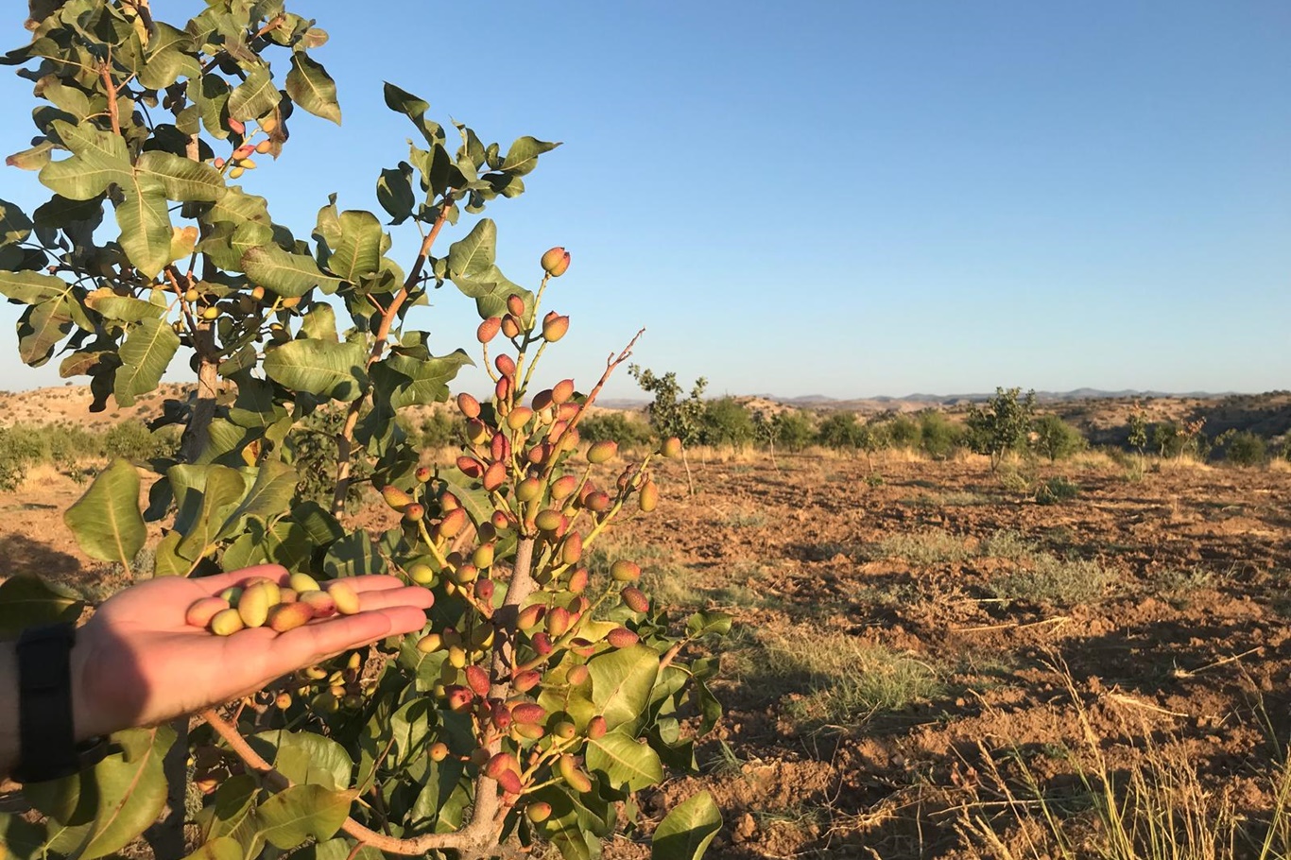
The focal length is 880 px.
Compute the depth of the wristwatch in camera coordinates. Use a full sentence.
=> In camera coordinates, the wristwatch has a depth of 37.4 cm.
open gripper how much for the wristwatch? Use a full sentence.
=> Width-wise, the wristwatch comes in at 2.3 cm.
